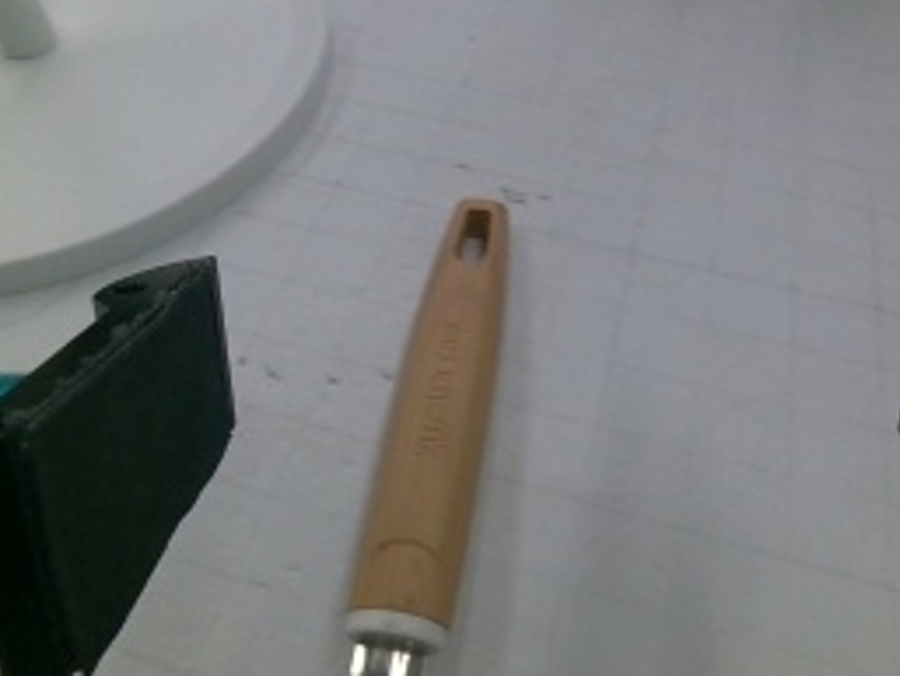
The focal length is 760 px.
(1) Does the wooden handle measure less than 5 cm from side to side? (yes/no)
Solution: Yes
